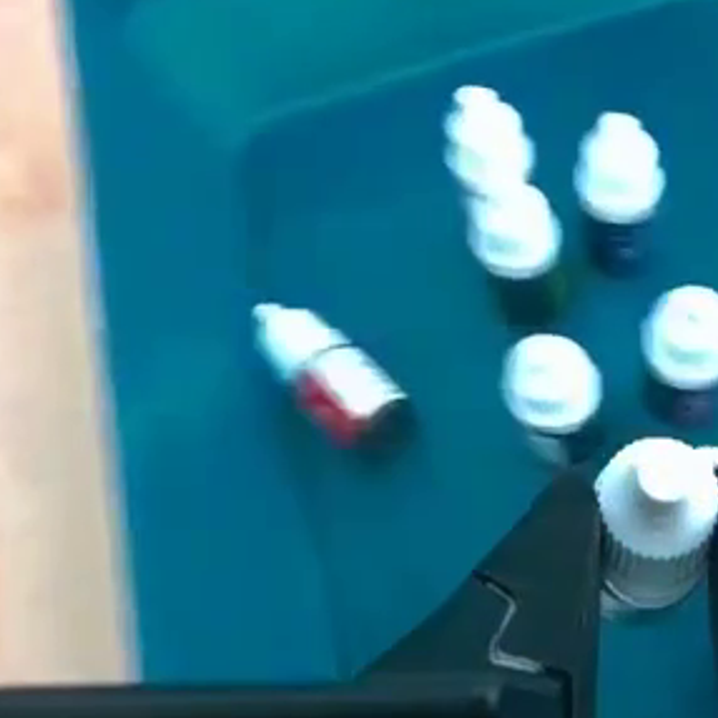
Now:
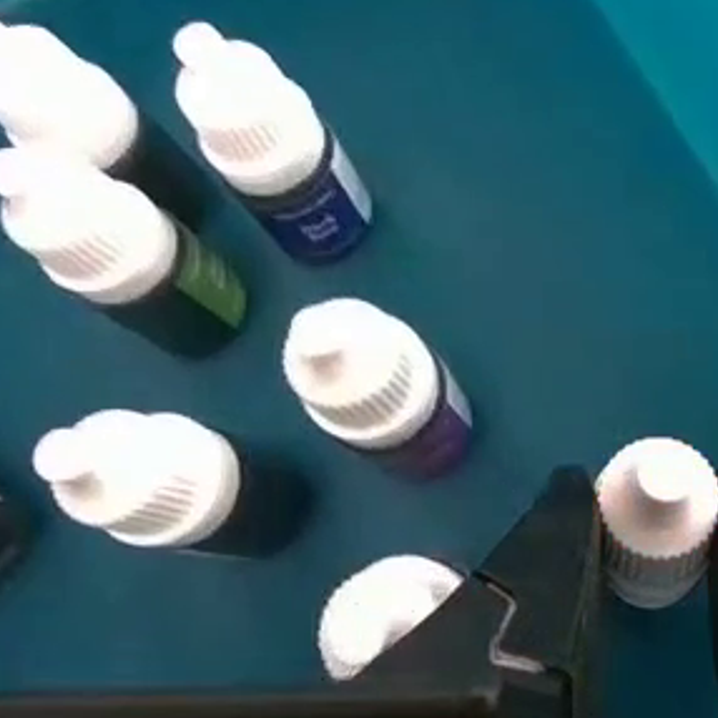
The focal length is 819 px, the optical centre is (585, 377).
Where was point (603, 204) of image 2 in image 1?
out of view
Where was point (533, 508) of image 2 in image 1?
on the gripper
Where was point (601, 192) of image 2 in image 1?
out of view
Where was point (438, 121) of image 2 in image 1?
[701, 191]
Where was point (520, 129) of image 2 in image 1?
out of view
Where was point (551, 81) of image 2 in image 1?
out of view
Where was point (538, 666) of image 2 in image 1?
on the gripper
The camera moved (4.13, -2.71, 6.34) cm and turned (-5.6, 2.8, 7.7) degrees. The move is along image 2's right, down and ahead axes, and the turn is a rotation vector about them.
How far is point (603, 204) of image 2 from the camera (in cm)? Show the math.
In image 1: out of view, so can't triangulate
Depth by eye ≈ 15.1 cm
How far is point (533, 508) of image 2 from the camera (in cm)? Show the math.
In image 1: it moves with the camera, so can't triangulate
Depth by eye ≈ 9.0 cm
